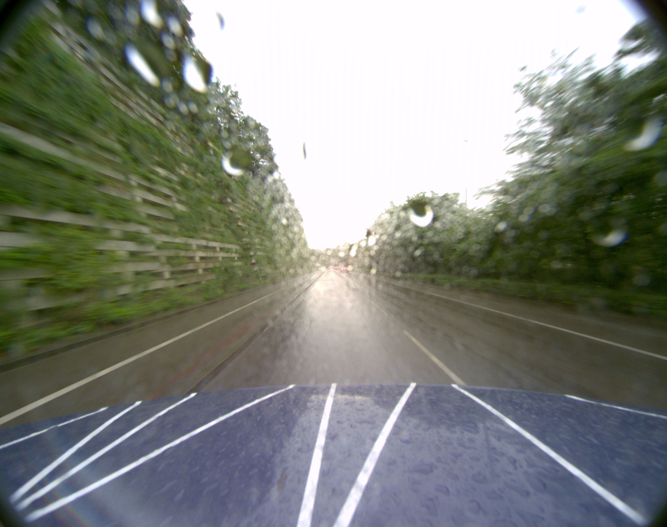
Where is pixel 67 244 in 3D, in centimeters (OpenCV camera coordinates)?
(-585, -46, 513)

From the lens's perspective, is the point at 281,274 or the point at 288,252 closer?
the point at 281,274

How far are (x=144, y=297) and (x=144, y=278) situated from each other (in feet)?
1.81

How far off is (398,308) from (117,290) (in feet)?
27.1

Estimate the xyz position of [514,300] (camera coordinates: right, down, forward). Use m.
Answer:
(6.36, 1.23, 8.30)

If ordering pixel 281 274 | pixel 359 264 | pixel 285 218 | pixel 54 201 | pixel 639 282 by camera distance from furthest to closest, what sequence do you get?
pixel 359 264 > pixel 285 218 > pixel 281 274 > pixel 639 282 > pixel 54 201

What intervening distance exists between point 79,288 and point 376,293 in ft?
36.4

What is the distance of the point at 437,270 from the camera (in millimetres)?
17301

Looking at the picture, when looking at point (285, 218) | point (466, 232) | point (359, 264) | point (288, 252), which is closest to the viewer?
point (466, 232)

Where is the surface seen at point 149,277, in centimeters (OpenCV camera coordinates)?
(-676, 42, 855)

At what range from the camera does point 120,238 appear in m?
6.89

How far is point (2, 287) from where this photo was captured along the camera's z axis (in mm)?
4107

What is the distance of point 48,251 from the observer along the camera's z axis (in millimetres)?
4793

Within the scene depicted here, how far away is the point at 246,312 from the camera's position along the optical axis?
8.01 meters

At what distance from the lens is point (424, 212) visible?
60.6 feet

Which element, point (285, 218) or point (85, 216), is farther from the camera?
point (285, 218)

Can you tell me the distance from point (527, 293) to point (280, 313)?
820 centimetres

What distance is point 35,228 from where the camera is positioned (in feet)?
16.0

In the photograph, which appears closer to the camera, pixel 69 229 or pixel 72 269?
pixel 72 269

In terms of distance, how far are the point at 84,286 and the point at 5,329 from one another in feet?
5.47

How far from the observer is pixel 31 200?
4.60 meters

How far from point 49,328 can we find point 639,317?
12016 millimetres

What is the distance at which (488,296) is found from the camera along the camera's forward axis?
31.2 feet
